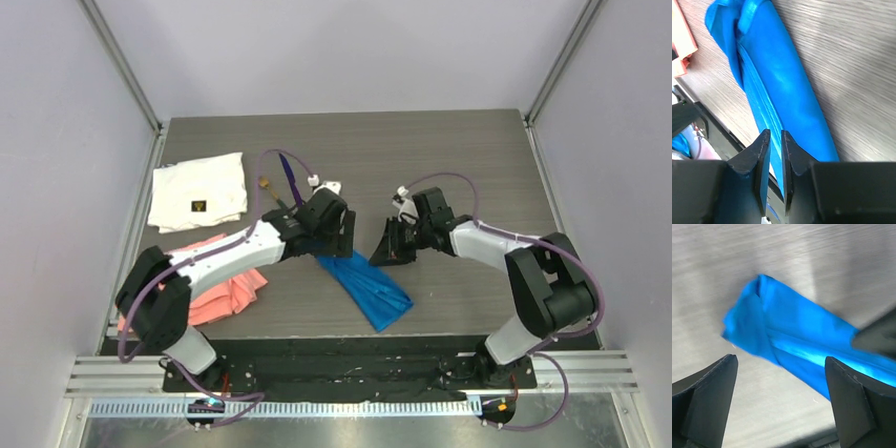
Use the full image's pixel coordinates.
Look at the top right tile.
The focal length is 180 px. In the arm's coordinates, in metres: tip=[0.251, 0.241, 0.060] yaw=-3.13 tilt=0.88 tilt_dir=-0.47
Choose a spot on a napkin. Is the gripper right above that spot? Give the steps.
Napkin: at (777, 79)
Spot straight below the gripper: (800, 119)
Offset right in the picture ≈ -0.029 m
Offset up in the picture ≈ 0.032 m
Picture right, in the arm's axes = (cos(yaw), sin(yaw)) = (cos(-3.13), sin(-3.13)) = (-1.000, -0.012)
Picture up, in the arm's axes = (-sin(yaw), cos(yaw)) = (0.012, -1.000)
Move = offset right * picture right + offset up * picture up = -0.029 * (-1.000, -0.012) + 0.032 * (0.012, -1.000) = (0.029, -0.032) m
New position = tip + move = (0.251, 0.241) + (0.029, -0.032) = (0.280, 0.209) m
Length of the move = sqrt(0.029^2 + (-0.032)^2) = 0.043 m
Lined up (within 0.02 m)? 0.043 >= 0.02, so no
